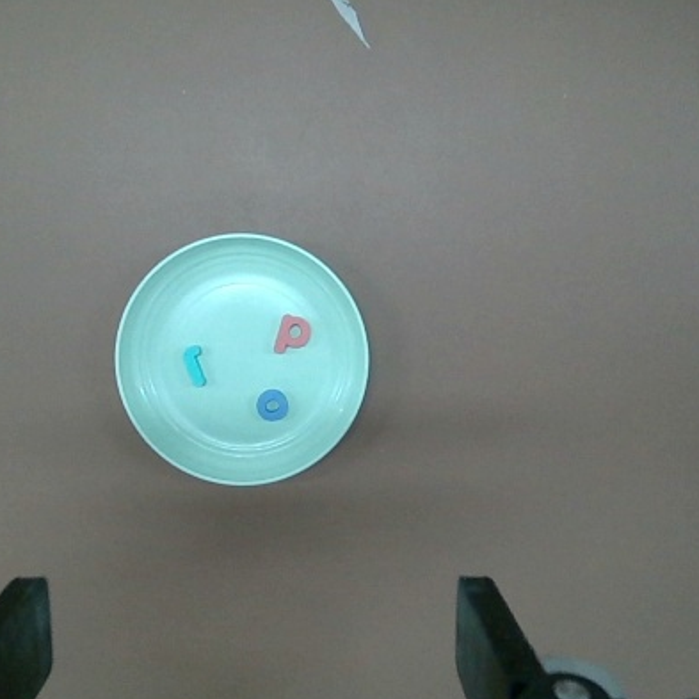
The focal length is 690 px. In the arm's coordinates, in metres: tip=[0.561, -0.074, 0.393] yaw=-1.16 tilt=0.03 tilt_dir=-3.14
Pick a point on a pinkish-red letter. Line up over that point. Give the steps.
Pinkish-red letter: at (294, 333)
Where the gripper would land: (292, 353)
Offset right in the picture ≈ 0.002 m
Offset up in the picture ≈ 0.017 m
Picture right, in the arm's axes = (cos(yaw), sin(yaw)) = (cos(-1.16), sin(-1.16)) = (0.399, -0.917)
Picture up, in the arm's axes = (-sin(yaw), cos(yaw)) = (0.917, 0.399)
Move = offset right × picture right + offset up × picture up = 0.002 × (0.399, -0.917) + 0.017 × (0.917, 0.399) = (0.016, 0.005) m
Goal = tip + move = (0.561, -0.074) + (0.016, 0.005) = (0.577, -0.069) m
Distance to move = √(0.016² + 0.005²) = 0.017 m
Lined up already (within 0.02 m)? 0.017 < 0.02, so yes
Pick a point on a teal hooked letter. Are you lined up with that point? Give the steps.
Teal hooked letter: at (196, 365)
Where the gripper would land: (292, 353)
Offset right in the picture ≈ -0.076 m
Offset up in the picture ≈ -0.007 m
Picture right, in the arm's axes = (cos(yaw), sin(yaw)) = (cos(-1.16), sin(-1.16)) = (0.399, -0.917)
Picture up, in the arm's axes = (-sin(yaw), cos(yaw)) = (0.917, 0.399)
Move = offset right × picture right + offset up × picture up = -0.076 × (0.399, -0.917) + (-0.007) × (0.917, 0.399) = (-0.037, 0.067) m
Goal = tip + move = (0.561, -0.074) + (-0.037, 0.067) = (0.524, -0.007) m
Distance to move = √((-0.037)² + 0.067²) = 0.077 m
Lined up (within 0.02 m)? 0.077 ≥ 0.02, so no
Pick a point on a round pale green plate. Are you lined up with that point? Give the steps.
Round pale green plate: at (144, 413)
Where the gripper would land: (292, 353)
Offset right in the picture ≈ -0.117 m
Offset up in the picture ≈ -0.043 m
Picture right, in the arm's axes = (cos(yaw), sin(yaw)) = (cos(-1.16), sin(-1.16)) = (0.399, -0.917)
Picture up, in the arm's axes = (-sin(yaw), cos(yaw)) = (0.917, 0.399)
Move = offset right × picture right + offset up × picture up = -0.117 × (0.399, -0.917) + (-0.043) × (0.917, 0.399) = (-0.086, 0.090) m
Goal = tip + move = (0.561, -0.074) + (-0.086, 0.090) = (0.475, 0.016) m
Distance to move = √((-0.086)² + 0.090²) = 0.124 m
Lined up (within 0.02 m)? 0.124 ≥ 0.02, so no
